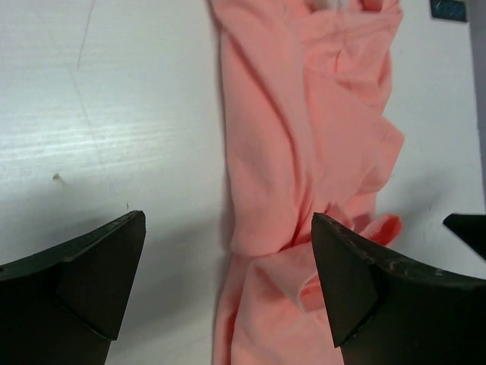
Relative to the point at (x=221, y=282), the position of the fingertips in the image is higher.
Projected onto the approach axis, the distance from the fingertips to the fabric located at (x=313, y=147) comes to 10.4 centimetres.
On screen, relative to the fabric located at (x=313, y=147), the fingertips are lower.
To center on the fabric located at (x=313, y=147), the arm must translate right.
